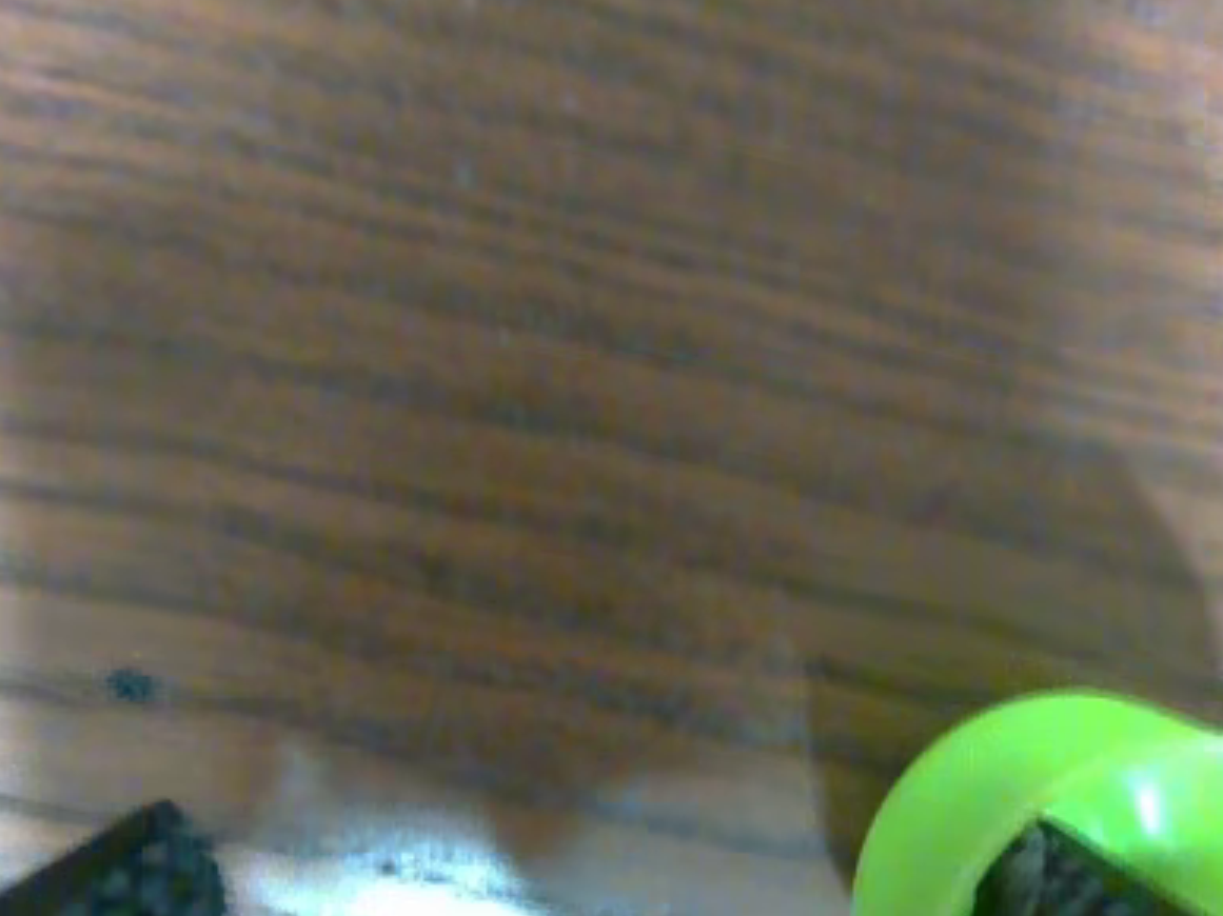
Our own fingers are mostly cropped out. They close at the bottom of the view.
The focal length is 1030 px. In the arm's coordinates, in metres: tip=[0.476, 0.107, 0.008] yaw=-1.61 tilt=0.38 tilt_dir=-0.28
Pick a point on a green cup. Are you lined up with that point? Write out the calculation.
Green cup: pixel (1025, 772)
Where the gripper would land: (582, 813)
Error right in the image ≈ 0.040 m
Error up in the image ≈ 0.010 m
Image right, in the arm's axes = (cos(yaw), sin(yaw)) = (cos(-1.61), sin(-1.61)) = (-0.039, -0.999)
Image up, in the arm's axes = (-sin(yaw), cos(yaw)) = (0.999, -0.039)
Move = error right · image right + error up · image up = 0.040 · (-0.039, -0.999) + 0.010 · (0.999, -0.039) = (0.008, -0.040) m
New position = tip + move = (0.476, 0.107) + (0.008, -0.040) = (0.484, 0.067) m
Length of the move = √(0.008² + (-0.040)²) = 0.041 m
Lined up (within 0.02 m)? 0.041 ≥ 0.02, so no
